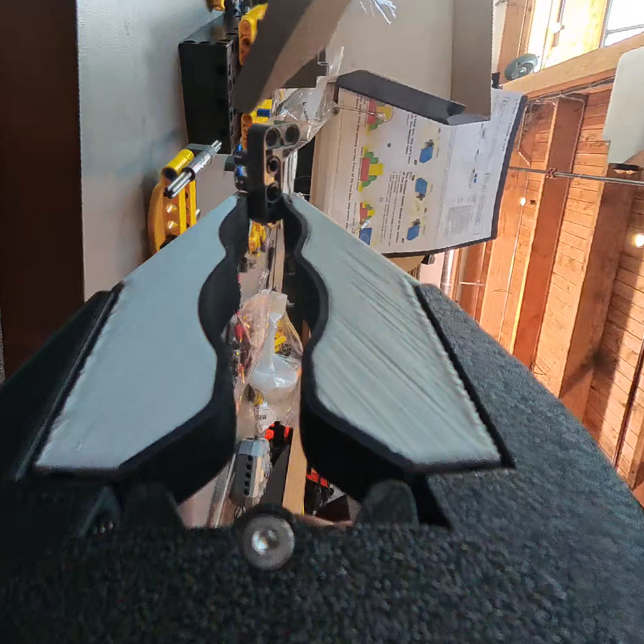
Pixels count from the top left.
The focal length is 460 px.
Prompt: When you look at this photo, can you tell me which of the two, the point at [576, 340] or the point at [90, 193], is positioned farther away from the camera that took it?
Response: I'd go with the point at [576, 340].

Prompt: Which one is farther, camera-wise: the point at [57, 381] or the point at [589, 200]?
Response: The point at [589, 200] is further.

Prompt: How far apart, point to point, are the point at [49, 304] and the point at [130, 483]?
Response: Just about 11.4 centimetres.

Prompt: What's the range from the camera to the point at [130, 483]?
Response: About 6.4 centimetres.

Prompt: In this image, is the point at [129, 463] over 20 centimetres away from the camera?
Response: No.

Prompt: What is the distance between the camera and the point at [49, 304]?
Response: The camera is 15.1 centimetres from the point at [49, 304].

